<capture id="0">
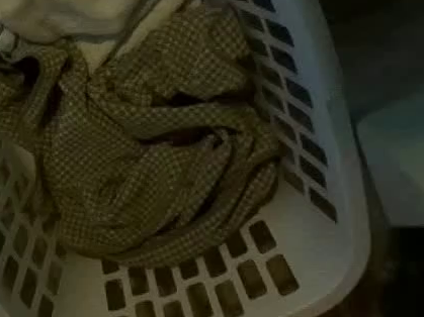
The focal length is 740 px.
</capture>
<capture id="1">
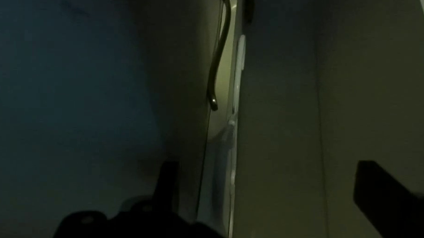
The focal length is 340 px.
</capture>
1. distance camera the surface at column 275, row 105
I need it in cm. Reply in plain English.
From the lens, the surface at column 275, row 105 is about 74.0cm away.
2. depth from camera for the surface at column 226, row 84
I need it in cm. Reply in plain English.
Measured from the camera, the surface at column 226, row 84 is 28.0cm away.
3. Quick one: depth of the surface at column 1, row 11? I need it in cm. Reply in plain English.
The distance from the camera to the surface at column 1, row 11 comes out to 8.6cm.
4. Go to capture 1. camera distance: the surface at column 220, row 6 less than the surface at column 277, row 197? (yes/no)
Yes
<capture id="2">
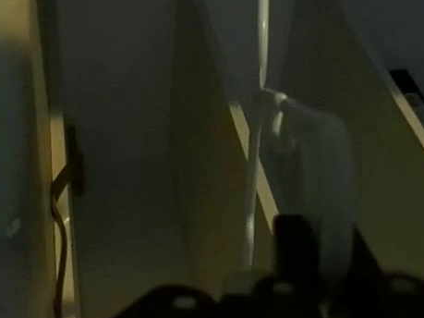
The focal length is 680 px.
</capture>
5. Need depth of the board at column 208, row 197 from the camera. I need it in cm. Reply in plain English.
The estimated depth of the board at column 208, row 197 from the camera is 85.3cm.
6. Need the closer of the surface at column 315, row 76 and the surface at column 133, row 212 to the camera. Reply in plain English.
When the surface at column 315, row 76 and the surface at column 133, row 212 are compared by distance to the camera, the closer is the surface at column 315, row 76.
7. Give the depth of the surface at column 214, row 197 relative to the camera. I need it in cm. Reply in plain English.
The depth of the surface at column 214, row 197 is 81.5cm.
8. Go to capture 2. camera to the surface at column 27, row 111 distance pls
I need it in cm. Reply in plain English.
The estimated depth of the surface at column 27, row 111 from the camera is 35.0cm.
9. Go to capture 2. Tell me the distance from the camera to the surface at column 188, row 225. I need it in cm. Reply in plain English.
The surface at column 188, row 225 sits 100.9cm from the camera.
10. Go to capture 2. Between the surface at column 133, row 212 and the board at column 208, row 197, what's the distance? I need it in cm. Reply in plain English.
From the surface at column 133, row 212 to the board at column 208, row 197 it is 28.4cm.
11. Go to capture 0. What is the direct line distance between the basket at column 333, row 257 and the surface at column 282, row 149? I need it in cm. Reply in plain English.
The basket at column 333, row 257 and the surface at column 282, row 149 sit about 13.0cm from each other.
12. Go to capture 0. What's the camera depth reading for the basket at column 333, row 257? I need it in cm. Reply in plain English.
The basket at column 333, row 257 appears at a camera distance of 83.2cm.
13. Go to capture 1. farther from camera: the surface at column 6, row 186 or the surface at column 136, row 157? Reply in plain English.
From the camera's viewpoint, the farther of the surface at column 6, row 186 and the surface at column 136, row 157 is the surface at column 6, row 186.
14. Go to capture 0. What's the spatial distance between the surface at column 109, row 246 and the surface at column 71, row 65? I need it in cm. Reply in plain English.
The vector from the surface at column 109, row 246 to the surface at column 71, row 65 has a length of 23.6cm.
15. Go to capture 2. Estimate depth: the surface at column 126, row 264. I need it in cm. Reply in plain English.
The camera sees the surface at column 126, row 264 at a depth of 103.1cm.
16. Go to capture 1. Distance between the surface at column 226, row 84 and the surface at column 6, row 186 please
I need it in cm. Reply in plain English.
The direct distance between the surface at column 226, row 84 and the surface at column 6, row 186 works out to 17.0cm.
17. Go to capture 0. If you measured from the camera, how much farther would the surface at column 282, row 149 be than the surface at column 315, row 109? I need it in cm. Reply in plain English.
The surface at column 282, row 149 is farther from the camera than the surface at column 315, row 109 by 14.5cm.
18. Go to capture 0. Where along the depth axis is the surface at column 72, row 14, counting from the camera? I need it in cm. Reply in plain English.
Seen from the camera, the surface at column 72, row 14 lies at a depth of 73.9cm.
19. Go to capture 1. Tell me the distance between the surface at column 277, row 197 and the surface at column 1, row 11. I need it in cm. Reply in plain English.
As the crow flies, the surface at column 277, row 197 to the surface at column 1, row 11 is 59.9cm.
